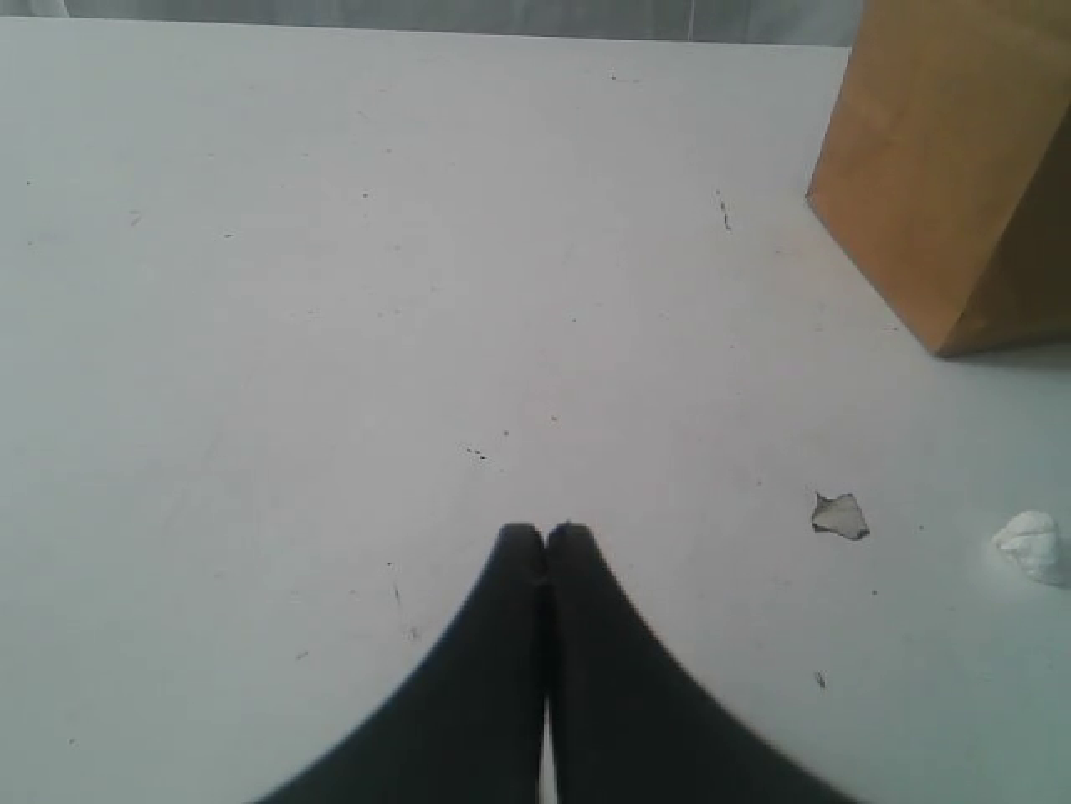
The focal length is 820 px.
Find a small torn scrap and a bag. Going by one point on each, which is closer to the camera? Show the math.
Small torn scrap: at (839, 515), depth ≈ 30.8 cm
Bag: at (942, 176), depth ≈ 35.7 cm
Comparison: 30.8 < 35.7
Closer to the camera: small torn scrap
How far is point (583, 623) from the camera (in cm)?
8.7
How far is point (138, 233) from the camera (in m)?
0.438
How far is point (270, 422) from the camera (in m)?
0.335
